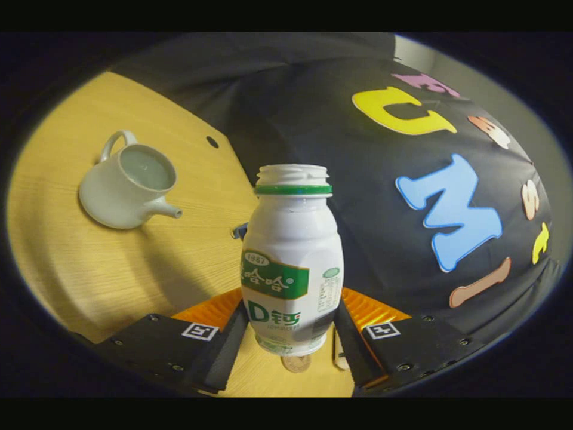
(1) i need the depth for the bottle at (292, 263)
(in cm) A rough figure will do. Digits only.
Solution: 8
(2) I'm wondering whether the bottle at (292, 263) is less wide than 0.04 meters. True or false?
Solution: false
